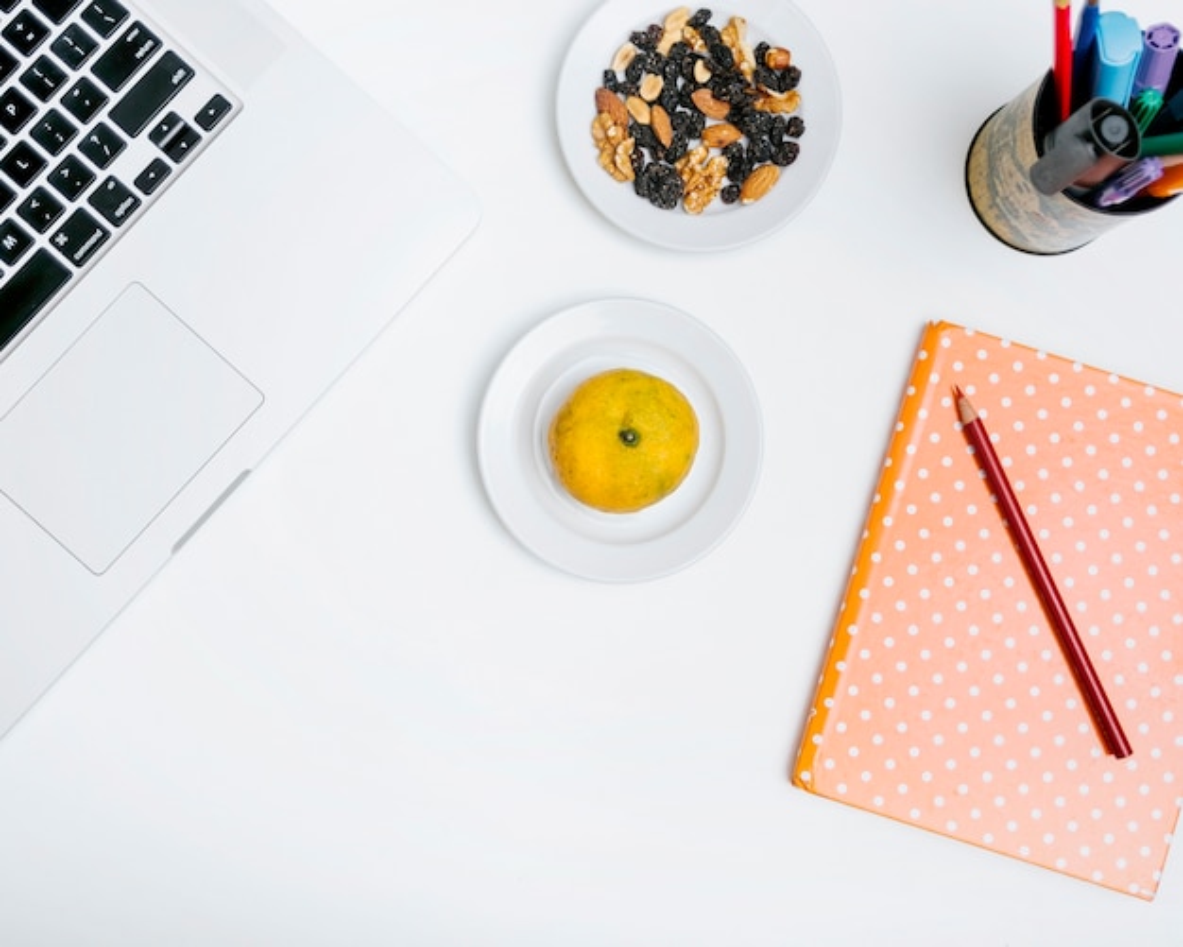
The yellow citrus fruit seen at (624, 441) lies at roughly 28.0 inches from the camera.
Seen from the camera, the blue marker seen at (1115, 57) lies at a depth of 26.5 inches.
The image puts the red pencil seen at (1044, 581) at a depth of 30.0 inches.
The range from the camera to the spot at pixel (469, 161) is 30.2 inches.
